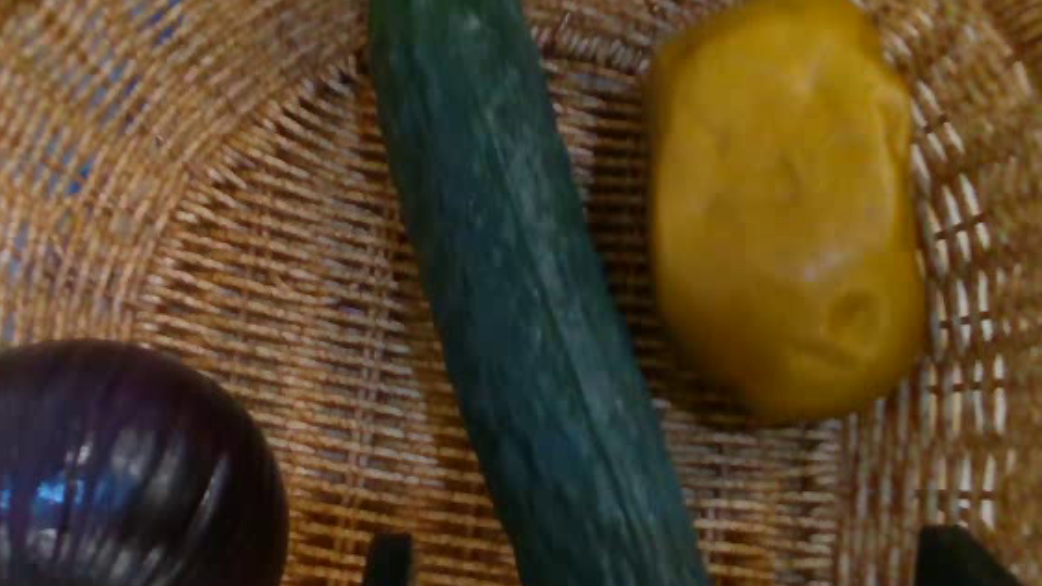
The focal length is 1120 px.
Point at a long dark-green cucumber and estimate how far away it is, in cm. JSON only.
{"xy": [544, 388], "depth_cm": 22.3}
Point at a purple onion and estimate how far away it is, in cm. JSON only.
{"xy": [75, 518], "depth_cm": 19.8}
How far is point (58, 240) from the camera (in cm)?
27.0
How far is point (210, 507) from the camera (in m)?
0.209
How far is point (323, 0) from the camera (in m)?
0.282
